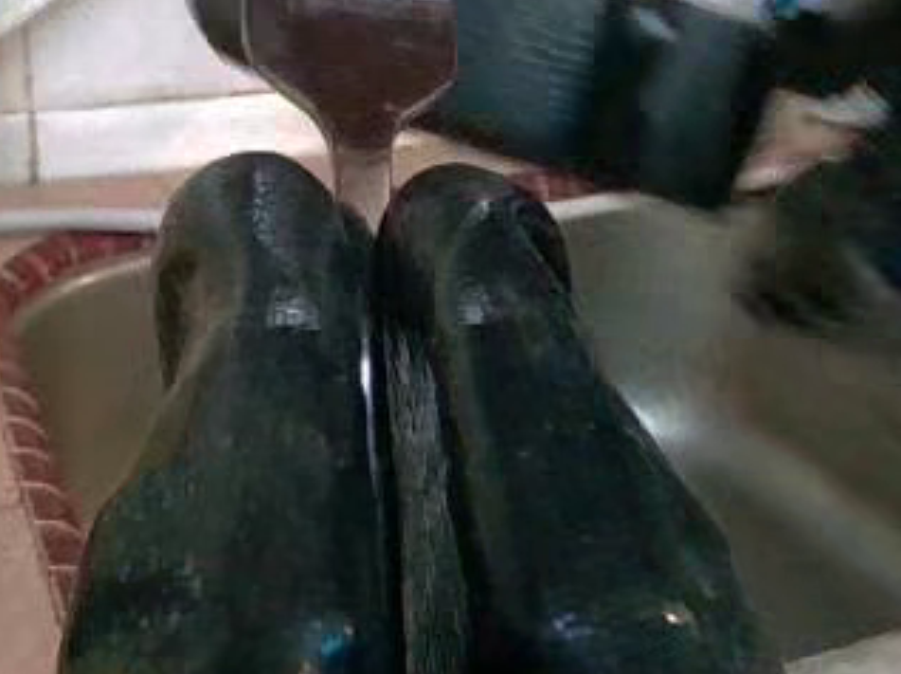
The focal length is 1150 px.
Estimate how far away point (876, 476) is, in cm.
53.7
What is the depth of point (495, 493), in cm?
6.3
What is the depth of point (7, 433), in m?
0.35
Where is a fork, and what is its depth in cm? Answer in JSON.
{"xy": [348, 24], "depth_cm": 12.8}
